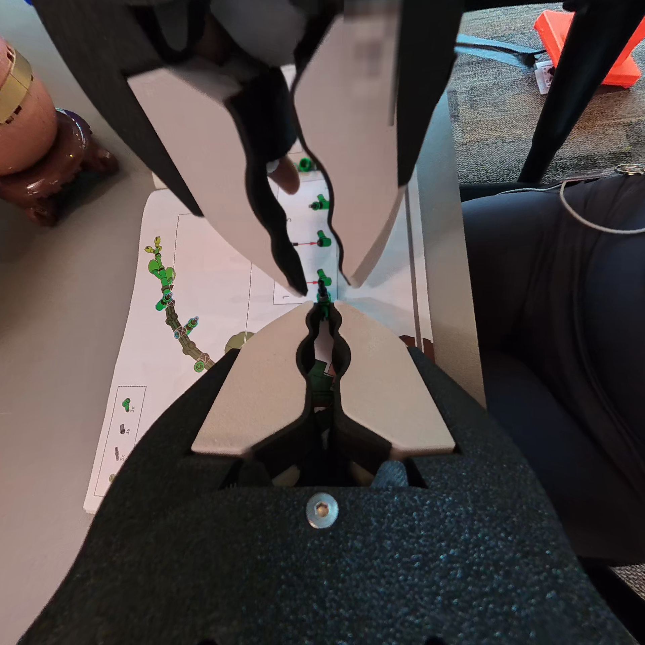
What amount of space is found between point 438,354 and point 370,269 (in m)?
0.05

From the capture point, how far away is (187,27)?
62 millimetres

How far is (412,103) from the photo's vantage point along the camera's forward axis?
68 millimetres

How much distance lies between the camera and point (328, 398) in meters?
0.13

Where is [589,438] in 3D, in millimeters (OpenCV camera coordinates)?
(206, 90, 208)

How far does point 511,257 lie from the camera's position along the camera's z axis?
25.7 centimetres

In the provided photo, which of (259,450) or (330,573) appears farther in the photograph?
(259,450)

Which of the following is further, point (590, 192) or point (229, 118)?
point (590, 192)

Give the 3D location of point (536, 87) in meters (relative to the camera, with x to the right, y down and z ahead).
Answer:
(0.781, -0.858, 0.987)

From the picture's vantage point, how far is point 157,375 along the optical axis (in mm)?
153

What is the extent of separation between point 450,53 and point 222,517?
10.7 centimetres

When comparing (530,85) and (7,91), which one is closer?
(7,91)

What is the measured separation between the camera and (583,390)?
0.679 feet

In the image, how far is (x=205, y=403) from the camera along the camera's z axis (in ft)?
0.25

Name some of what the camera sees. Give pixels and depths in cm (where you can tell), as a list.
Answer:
- counter [52, 314]: 17.6 cm
- instruction sheet [209, 279]: 16.5 cm
- black pin [323, 299]

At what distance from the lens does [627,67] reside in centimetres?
89.2

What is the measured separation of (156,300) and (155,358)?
0.04 m

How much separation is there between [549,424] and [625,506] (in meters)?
0.07
